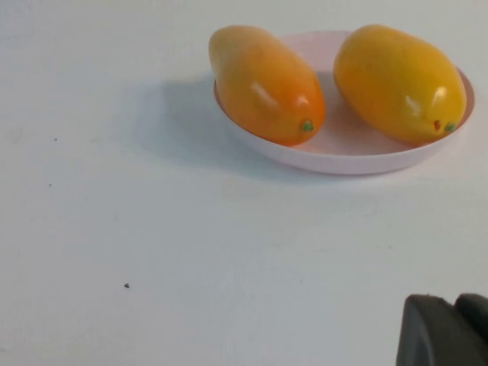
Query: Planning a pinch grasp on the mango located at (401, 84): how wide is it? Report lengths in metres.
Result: 0.066 metres
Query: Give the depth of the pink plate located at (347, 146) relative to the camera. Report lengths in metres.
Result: 0.369 metres
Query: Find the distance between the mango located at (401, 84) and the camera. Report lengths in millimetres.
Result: 338 millimetres
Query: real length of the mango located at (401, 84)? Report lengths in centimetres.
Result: 9.9 centimetres
